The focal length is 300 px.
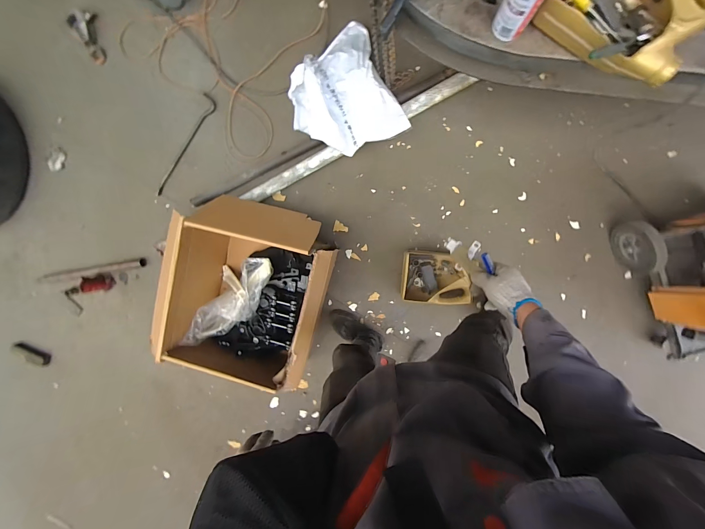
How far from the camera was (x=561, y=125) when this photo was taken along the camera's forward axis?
3.819 ft

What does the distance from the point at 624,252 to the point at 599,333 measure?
33.3 cm

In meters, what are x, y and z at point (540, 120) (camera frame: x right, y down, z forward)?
(0.726, -0.556, 1.168)

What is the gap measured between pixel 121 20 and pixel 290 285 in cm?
142.0

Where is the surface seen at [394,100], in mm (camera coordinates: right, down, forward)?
(159, -613, 1135)

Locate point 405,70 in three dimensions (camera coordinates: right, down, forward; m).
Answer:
(0.208, -0.765, 1.196)

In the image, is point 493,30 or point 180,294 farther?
point 180,294

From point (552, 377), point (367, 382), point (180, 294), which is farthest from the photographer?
point (180, 294)

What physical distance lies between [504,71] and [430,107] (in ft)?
1.325

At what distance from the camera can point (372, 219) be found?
50.47 inches

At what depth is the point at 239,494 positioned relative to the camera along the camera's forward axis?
0.901ft

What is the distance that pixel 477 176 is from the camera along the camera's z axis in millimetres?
1220

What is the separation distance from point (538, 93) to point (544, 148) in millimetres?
203

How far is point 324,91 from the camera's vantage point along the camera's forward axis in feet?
3.492

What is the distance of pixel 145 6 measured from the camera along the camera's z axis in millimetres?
1320

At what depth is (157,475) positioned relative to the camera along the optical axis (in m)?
1.499

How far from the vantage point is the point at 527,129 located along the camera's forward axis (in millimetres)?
1181

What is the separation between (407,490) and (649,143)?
1.498 m

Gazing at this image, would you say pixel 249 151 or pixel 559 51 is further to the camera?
pixel 249 151

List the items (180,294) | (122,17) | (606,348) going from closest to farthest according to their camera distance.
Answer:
(180,294), (606,348), (122,17)

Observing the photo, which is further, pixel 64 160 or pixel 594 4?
pixel 64 160

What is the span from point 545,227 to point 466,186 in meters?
0.351

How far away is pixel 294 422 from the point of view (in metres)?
1.409
